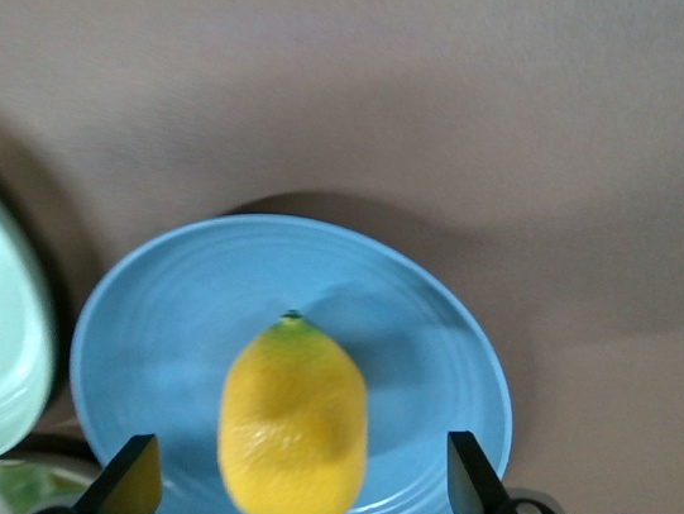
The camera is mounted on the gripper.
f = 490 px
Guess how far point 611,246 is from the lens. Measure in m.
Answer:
~0.199 m
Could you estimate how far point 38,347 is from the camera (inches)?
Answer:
~9.2 in
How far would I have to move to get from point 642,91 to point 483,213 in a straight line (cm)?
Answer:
~7.0 cm
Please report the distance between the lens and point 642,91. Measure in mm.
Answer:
~178 mm
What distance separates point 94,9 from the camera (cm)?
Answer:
~19.4 cm
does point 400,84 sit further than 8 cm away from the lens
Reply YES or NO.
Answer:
YES
